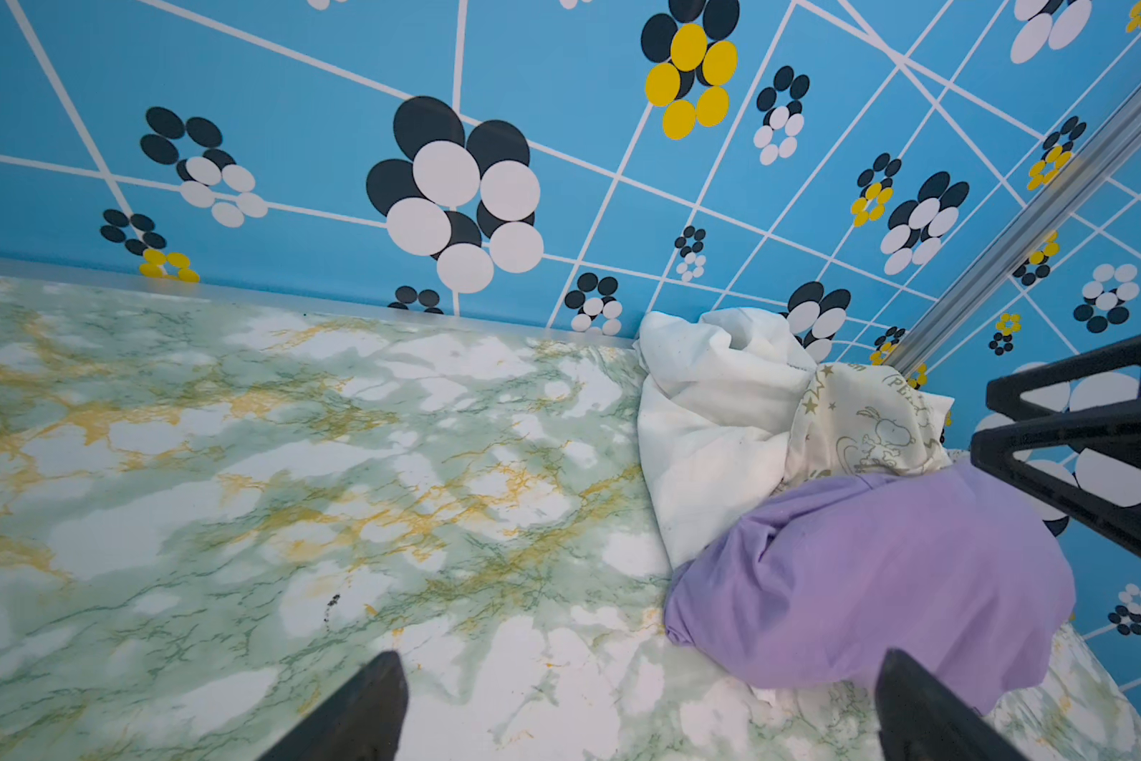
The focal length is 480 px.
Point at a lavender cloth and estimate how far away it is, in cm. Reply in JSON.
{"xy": [864, 565], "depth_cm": 34.7}
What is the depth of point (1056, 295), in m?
0.66
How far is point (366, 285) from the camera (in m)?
0.48
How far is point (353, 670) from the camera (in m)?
0.28
